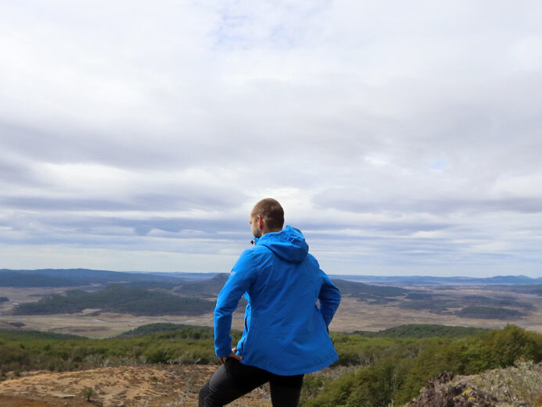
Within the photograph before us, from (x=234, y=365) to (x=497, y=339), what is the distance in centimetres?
816

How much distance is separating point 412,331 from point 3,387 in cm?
7185

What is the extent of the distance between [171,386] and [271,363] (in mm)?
13457

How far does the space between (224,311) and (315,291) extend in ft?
2.67

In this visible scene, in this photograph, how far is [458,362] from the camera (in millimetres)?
10385

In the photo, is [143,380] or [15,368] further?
[15,368]

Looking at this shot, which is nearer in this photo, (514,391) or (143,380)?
(514,391)

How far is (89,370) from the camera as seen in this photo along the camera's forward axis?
1805 cm

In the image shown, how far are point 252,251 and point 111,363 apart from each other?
2011 centimetres

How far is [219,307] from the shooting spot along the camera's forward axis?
3.84m

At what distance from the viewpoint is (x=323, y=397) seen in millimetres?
9565

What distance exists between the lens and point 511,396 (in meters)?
4.78

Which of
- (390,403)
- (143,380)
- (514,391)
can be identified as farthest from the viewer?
(143,380)

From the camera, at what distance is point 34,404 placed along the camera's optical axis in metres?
12.5

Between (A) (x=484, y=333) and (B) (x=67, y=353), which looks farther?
(B) (x=67, y=353)

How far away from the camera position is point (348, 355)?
21862 millimetres

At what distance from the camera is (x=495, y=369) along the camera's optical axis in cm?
817

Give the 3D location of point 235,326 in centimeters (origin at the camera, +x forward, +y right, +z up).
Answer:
(7784, -501, -1771)

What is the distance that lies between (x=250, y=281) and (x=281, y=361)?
620mm

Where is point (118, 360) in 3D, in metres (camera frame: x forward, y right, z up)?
(23.13, -6.39, -6.70)

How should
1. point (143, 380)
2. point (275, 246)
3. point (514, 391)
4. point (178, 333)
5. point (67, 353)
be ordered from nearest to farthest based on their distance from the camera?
point (275, 246) → point (514, 391) → point (143, 380) → point (67, 353) → point (178, 333)

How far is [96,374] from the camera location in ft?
55.3

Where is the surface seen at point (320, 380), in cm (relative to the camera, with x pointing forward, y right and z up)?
(1380, 123, -450)
